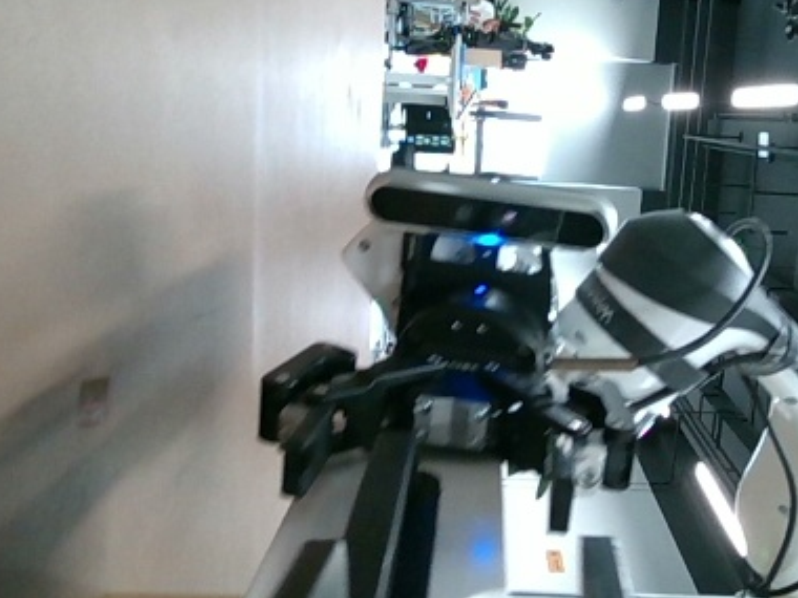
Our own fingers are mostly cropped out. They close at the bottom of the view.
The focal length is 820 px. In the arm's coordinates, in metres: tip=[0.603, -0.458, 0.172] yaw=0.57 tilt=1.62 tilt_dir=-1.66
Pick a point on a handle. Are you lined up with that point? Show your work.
Handle: at (381, 575)
Going straight down, the gripper lands: left of the picture
Offset right in the picture ≈ -0.028 m (as if seen from straight overhead; perspective puts the point's pixel right of the landing spot)
Offset up in the picture ≈ -0.014 m
Picture right, in the arm's axes = (cos(yaw), sin(yaw)) = (cos(0.57), sin(0.57)) = (0.842, 0.540)
Picture up, in the arm's axes = (-sin(yaw), cos(yaw)) = (-0.540, 0.842)
Move = offset right · picture right + offset up · picture up = -0.028 · (0.842, 0.540) + (-0.014) · (-0.540, 0.842) = (-0.016, -0.027) m
Goal = tip + move = (0.603, -0.458) + (-0.016, -0.027) = (0.587, -0.485) m
Length of the move = √((-0.016)² + (-0.027)²) = 0.031 m
Lined up (within 0.02 m)? 0.031 ≥ 0.02, so no
